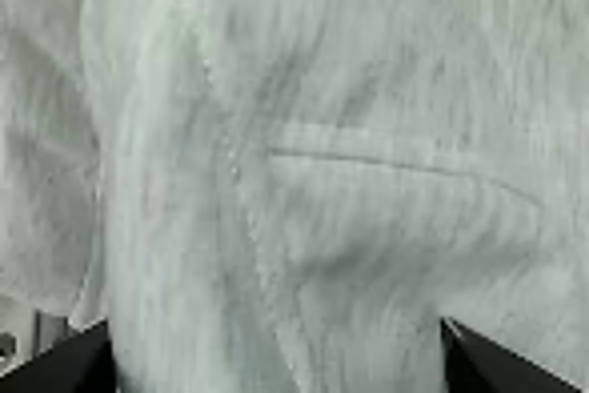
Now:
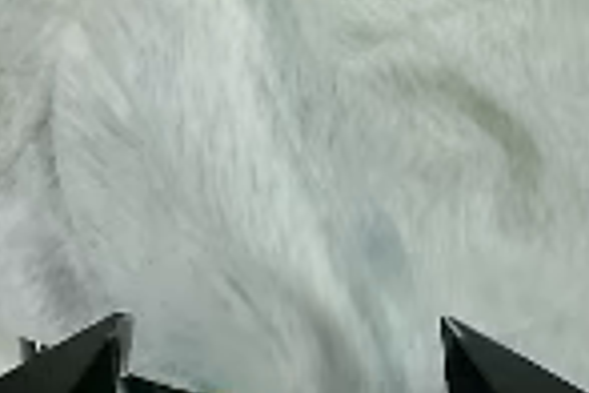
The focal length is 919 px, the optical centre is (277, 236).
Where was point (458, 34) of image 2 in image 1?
out of view
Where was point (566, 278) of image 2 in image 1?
out of view
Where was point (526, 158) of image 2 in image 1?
out of view
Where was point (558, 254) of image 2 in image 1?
out of view
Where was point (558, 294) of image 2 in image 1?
out of view
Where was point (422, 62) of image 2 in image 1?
out of view
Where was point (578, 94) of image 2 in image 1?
out of view
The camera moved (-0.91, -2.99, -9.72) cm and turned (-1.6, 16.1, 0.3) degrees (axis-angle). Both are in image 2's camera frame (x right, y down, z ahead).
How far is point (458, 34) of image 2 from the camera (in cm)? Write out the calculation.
Match in image 1: out of view, so can't triangulate
Depth by eye ≈ 43.8 cm
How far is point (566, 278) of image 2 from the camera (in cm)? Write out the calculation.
Match in image 1: out of view, so can't triangulate
Depth by eye ≈ 37.9 cm
